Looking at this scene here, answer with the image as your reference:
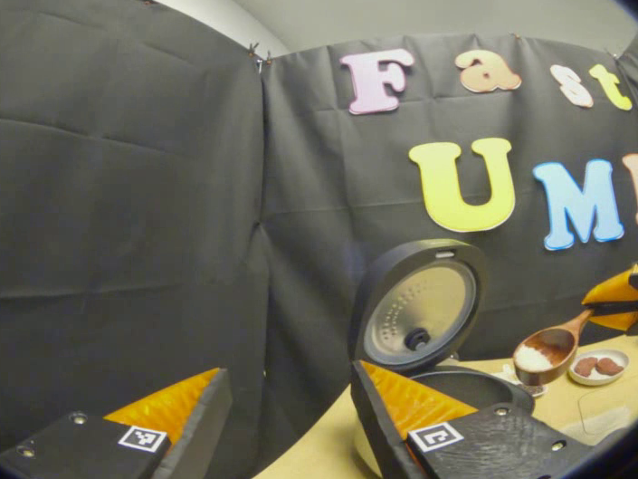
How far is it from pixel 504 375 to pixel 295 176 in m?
1.00

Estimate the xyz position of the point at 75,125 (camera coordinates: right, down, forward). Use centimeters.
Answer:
(-56.4, -29.8, 44.3)

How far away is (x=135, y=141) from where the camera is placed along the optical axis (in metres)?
0.61

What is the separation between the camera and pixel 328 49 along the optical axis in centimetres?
109.7

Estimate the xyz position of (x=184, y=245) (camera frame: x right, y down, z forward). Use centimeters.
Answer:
(-37.9, 2.4, 75.2)

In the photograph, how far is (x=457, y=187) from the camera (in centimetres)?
84.5

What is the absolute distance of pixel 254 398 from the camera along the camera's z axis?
2.976 ft

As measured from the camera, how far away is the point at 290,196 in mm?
1050

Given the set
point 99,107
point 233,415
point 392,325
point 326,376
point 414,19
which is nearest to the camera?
point 392,325

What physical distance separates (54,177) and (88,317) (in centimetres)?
36.6

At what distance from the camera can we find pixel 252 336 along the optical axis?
3.101 ft

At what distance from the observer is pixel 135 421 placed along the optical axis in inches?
3.11

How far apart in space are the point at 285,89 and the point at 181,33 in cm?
55.7

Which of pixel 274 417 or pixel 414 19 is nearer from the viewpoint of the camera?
pixel 274 417

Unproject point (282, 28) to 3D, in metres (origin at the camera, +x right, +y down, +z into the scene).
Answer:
(-0.342, -2.733, 2.452)

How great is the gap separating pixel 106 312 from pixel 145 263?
181 millimetres

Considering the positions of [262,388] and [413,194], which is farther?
[262,388]

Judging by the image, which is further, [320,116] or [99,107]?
[320,116]

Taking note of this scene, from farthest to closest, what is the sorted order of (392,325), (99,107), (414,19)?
(414,19) → (99,107) → (392,325)

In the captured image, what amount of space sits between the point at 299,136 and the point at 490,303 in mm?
985

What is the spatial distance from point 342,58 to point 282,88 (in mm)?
322

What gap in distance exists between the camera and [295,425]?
3.530ft

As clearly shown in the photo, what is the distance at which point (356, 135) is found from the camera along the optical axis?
997 mm
